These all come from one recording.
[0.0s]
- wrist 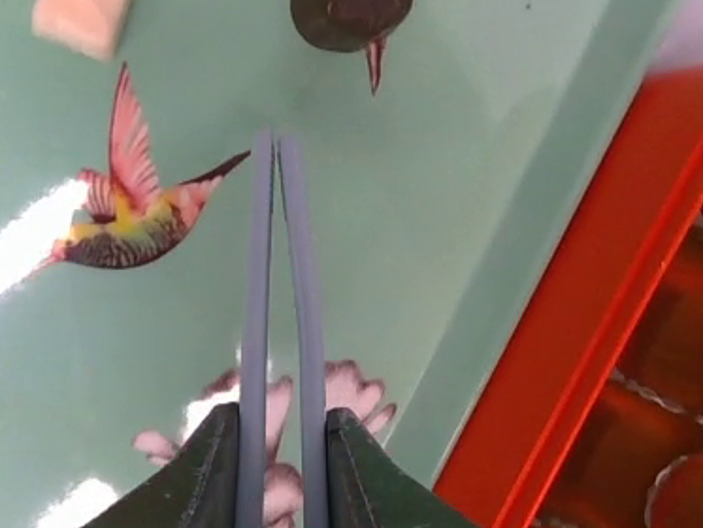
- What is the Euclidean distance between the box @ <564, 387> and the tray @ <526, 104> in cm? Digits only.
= 8.6
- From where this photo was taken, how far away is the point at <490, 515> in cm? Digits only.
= 18.6
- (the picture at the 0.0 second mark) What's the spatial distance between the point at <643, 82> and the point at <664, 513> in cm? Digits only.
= 12.3
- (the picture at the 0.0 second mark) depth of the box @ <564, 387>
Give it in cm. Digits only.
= 18.5
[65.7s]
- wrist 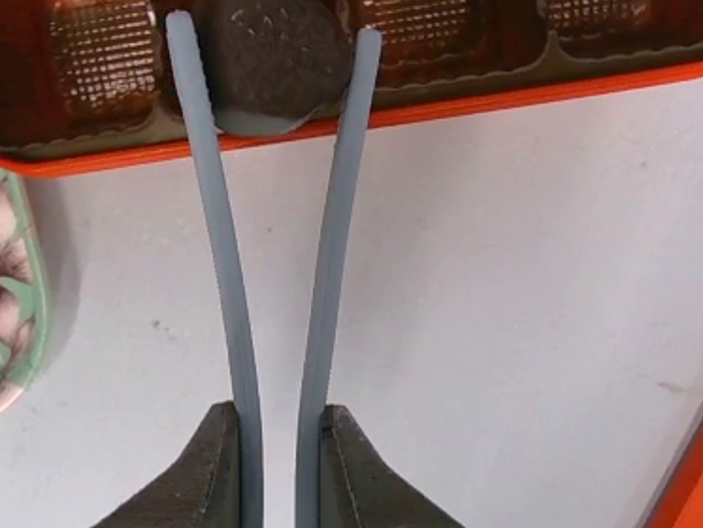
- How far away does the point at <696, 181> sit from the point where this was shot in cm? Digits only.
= 22.0
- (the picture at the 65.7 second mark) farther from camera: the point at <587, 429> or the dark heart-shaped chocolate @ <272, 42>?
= point at <587, 429>
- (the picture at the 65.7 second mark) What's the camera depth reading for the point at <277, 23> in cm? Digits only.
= 13.6
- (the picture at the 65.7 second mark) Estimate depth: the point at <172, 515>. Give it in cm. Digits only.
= 8.4
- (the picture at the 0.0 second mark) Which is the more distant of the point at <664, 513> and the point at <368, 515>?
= point at <664, 513>
